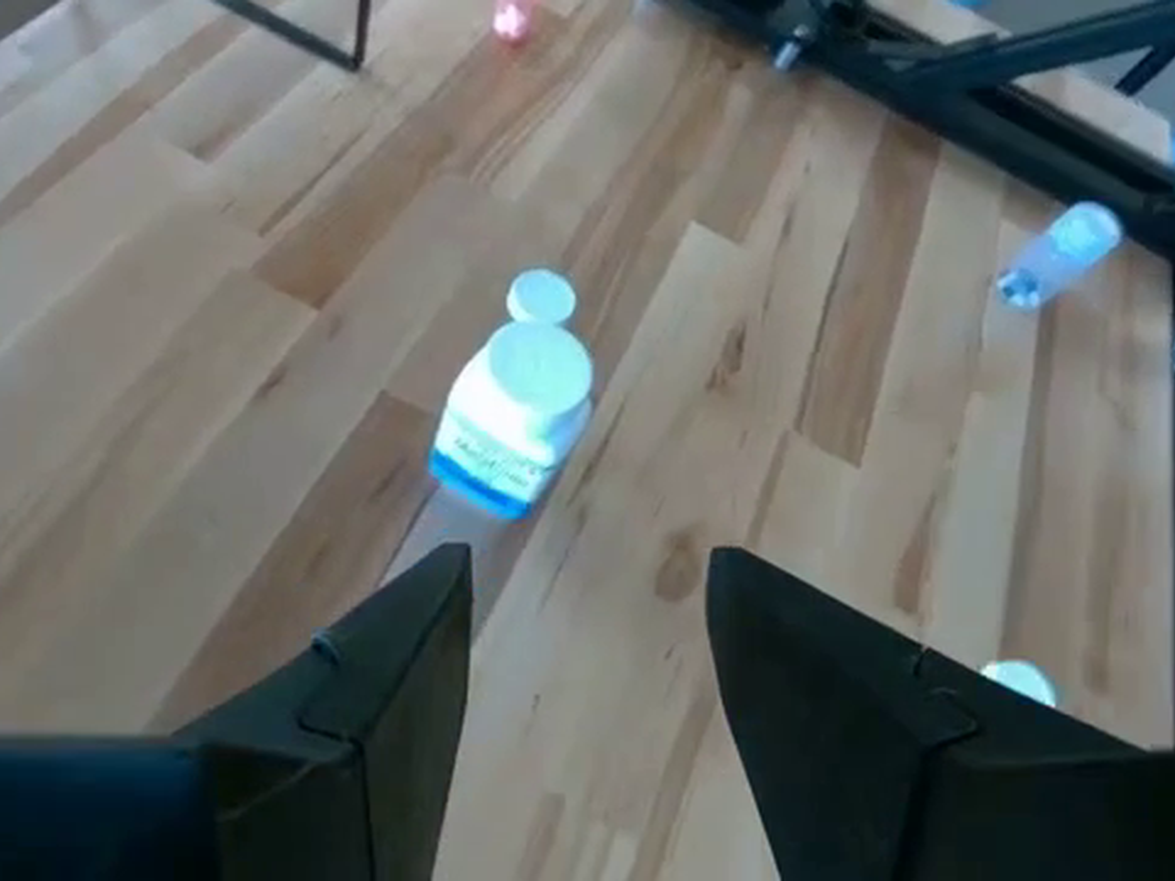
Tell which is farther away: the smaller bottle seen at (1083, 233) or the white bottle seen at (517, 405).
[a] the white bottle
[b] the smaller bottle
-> b
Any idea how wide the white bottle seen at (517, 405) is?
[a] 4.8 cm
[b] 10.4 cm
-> a
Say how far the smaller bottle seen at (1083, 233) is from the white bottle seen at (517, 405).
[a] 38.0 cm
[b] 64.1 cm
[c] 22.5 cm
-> a
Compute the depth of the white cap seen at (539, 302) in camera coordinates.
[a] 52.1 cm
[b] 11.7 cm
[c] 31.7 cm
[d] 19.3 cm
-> c
